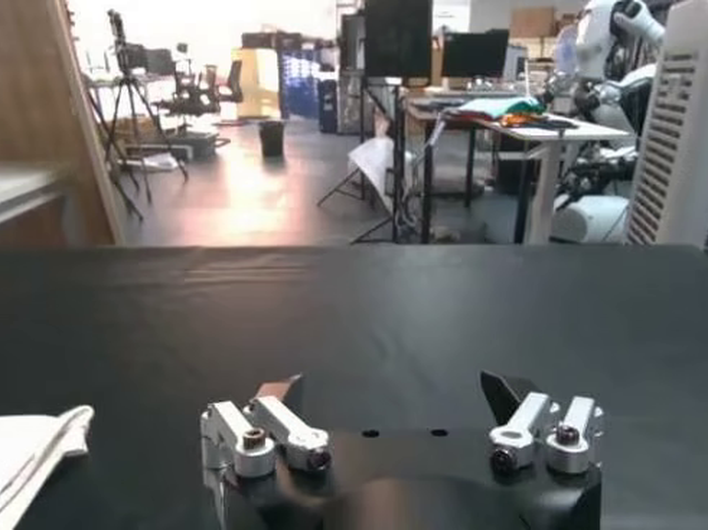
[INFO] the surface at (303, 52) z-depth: 6.3 meters
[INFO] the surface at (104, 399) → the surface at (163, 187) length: 4.1 meters
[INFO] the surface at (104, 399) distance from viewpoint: 0.4 meters
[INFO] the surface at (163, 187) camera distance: 4.1 meters
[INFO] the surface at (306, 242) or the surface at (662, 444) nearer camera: The surface at (662, 444)
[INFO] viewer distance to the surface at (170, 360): 0.4 meters
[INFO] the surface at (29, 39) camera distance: 1.3 meters
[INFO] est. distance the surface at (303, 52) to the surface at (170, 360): 6.6 meters
